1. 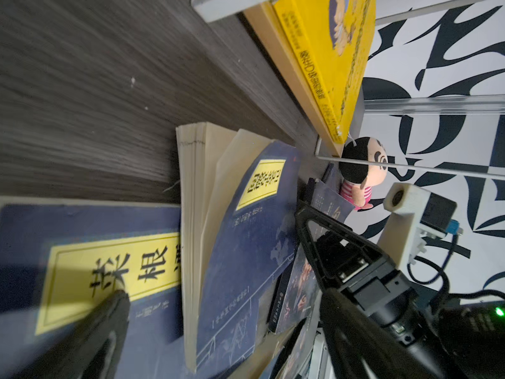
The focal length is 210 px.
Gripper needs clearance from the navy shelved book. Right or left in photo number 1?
Right
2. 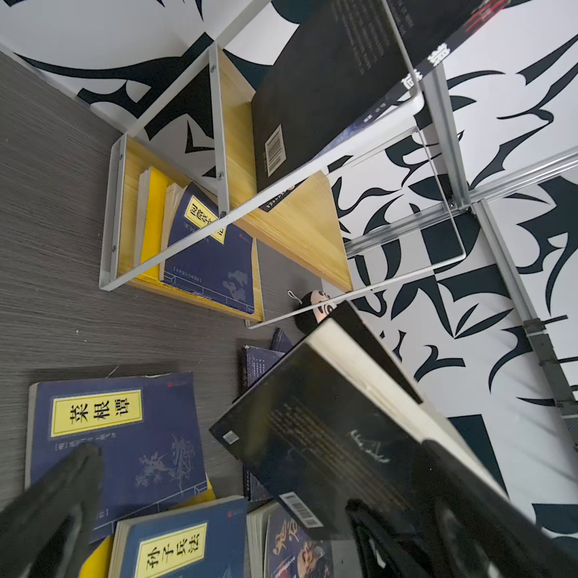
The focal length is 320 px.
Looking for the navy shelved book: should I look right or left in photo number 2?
Left
